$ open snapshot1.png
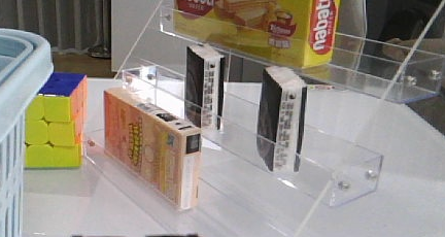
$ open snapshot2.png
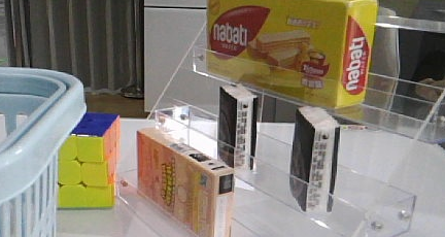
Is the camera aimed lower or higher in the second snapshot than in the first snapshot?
higher
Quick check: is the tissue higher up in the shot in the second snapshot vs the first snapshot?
no
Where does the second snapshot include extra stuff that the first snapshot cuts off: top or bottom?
top
